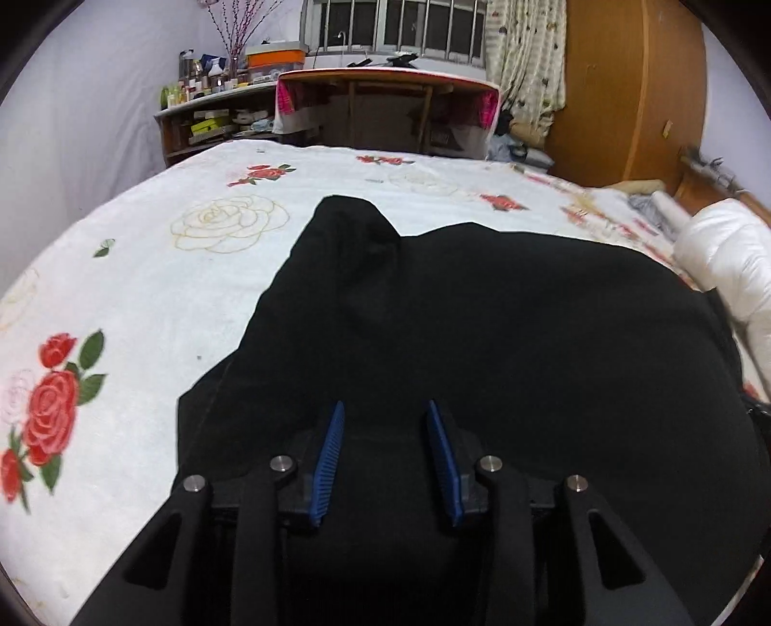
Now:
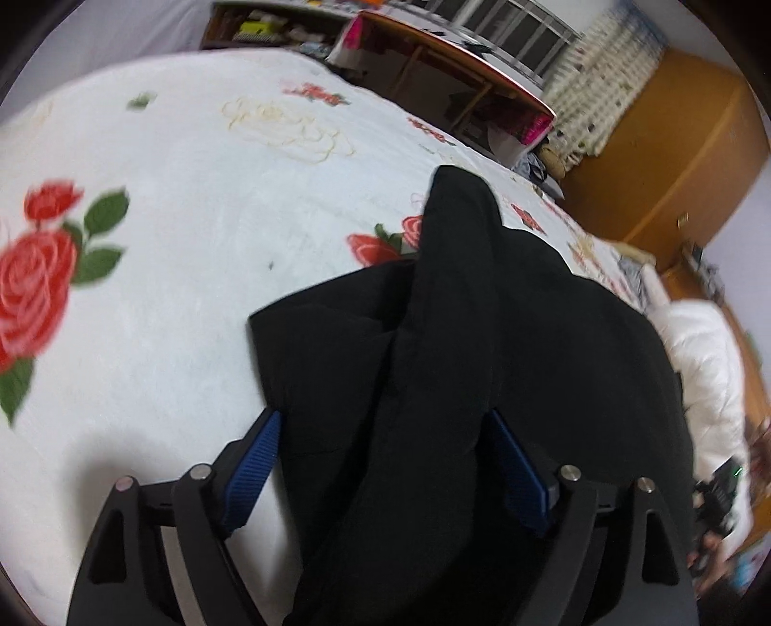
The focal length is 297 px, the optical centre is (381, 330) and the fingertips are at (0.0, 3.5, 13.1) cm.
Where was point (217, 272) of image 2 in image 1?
[162, 373]
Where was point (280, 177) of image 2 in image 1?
[213, 276]
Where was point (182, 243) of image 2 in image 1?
[140, 358]
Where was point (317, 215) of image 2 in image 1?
[243, 298]
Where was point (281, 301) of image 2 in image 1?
[196, 384]
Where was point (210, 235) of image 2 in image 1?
[158, 346]
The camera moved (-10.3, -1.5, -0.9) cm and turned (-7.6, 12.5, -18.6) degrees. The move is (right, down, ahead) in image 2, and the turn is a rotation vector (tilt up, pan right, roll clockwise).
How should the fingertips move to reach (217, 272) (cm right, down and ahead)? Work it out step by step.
Match in image 1: (162, 373)
Lens distortion: too large to triangulate
Estimated depth ≈ 14.2 cm
Right of the camera ≈ -8.9 cm
Down from the camera ≈ -3.2 cm
From the fingertips = (right, down, depth) − fingertips = (-8.9, -3.2, 14.2) − (0.0, 3.5, 13.1) = (-8.9, -6.7, 1.1) cm
Between the fingers? no
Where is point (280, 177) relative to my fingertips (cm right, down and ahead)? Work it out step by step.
Match in image 1: (213, 276)
Lens distortion: too large to triangulate
Estimated depth ≈ 21.8 cm
Right of the camera ≈ -8.6 cm
Down from the camera ≈ -13.0 cm
From the fingertips = (right, down, depth) − fingertips = (-8.6, -13.0, 21.8) − (0.0, 3.5, 13.1) = (-8.6, -16.5, 8.7) cm
Between the fingers? no
